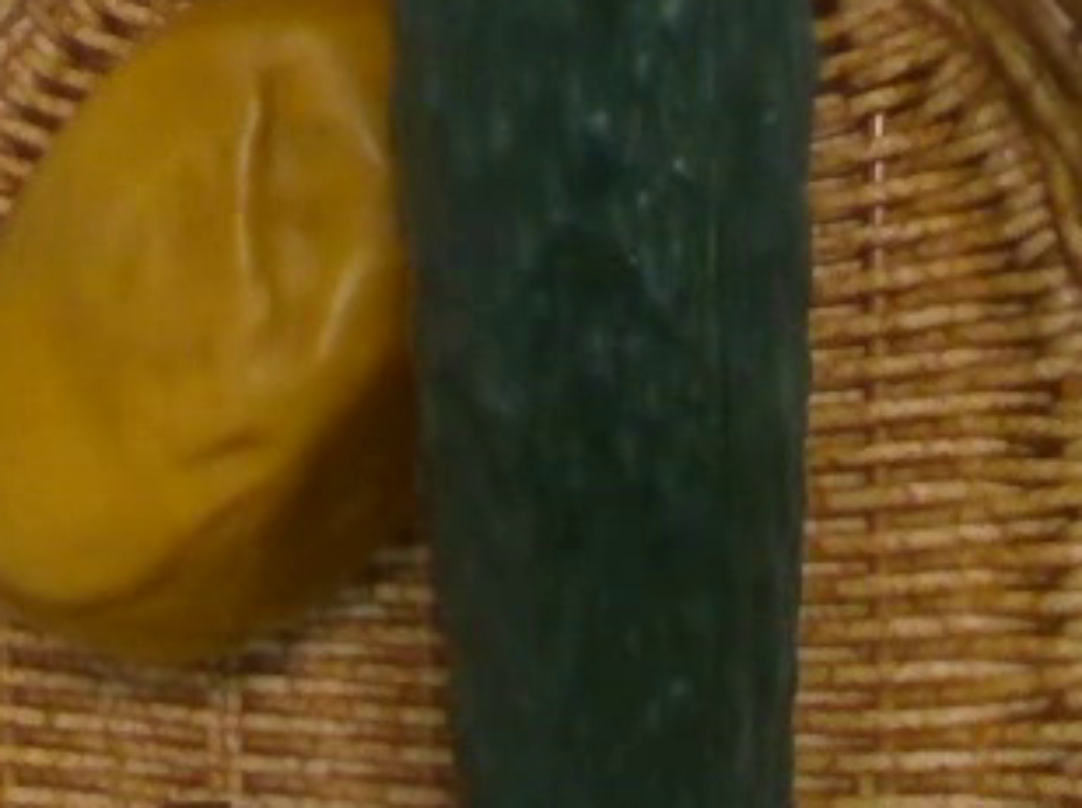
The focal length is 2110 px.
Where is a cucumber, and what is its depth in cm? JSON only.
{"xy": [621, 355], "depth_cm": 18.8}
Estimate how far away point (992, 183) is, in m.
0.242
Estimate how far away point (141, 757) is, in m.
0.285
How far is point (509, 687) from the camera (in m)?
0.202
